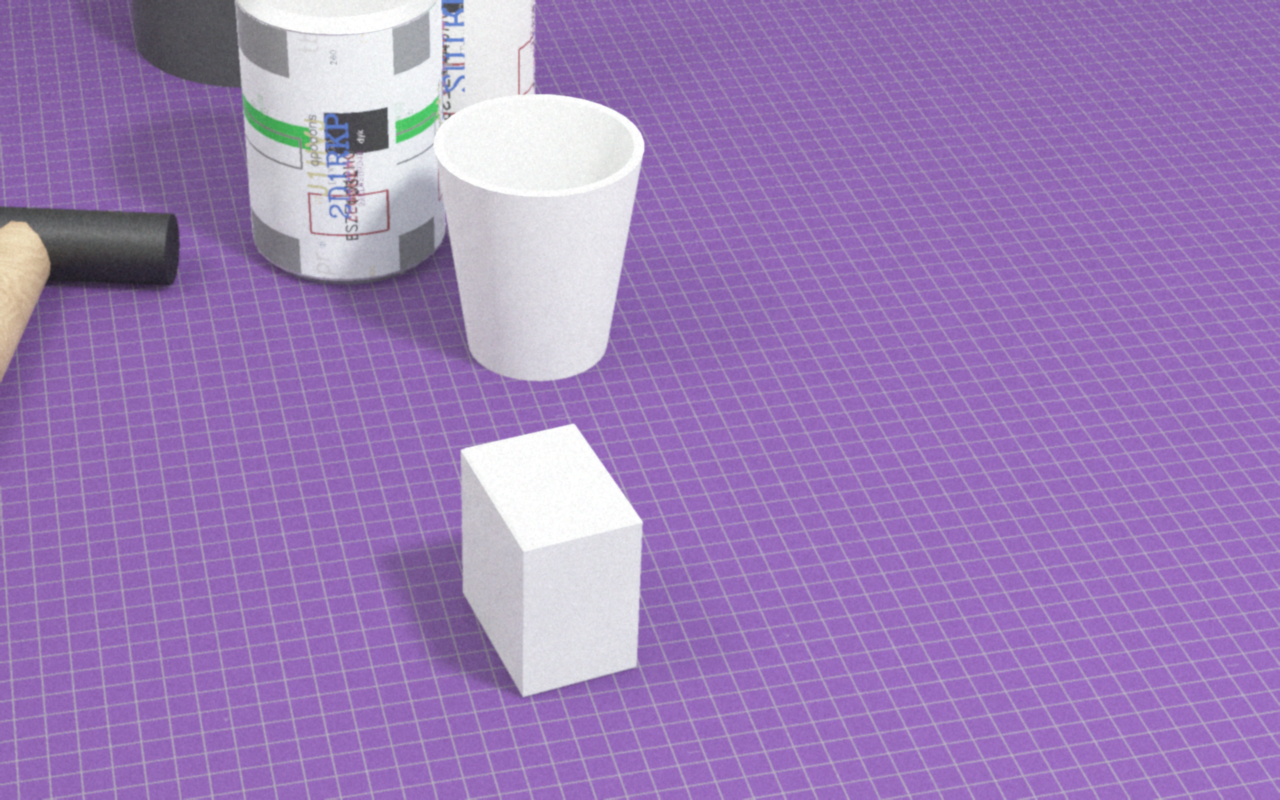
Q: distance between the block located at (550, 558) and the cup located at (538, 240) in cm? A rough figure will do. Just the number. 16
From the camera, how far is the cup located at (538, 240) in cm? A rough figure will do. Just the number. 78
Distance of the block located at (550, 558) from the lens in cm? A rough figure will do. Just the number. 66
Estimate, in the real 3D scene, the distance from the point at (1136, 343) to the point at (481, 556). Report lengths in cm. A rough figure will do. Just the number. 29
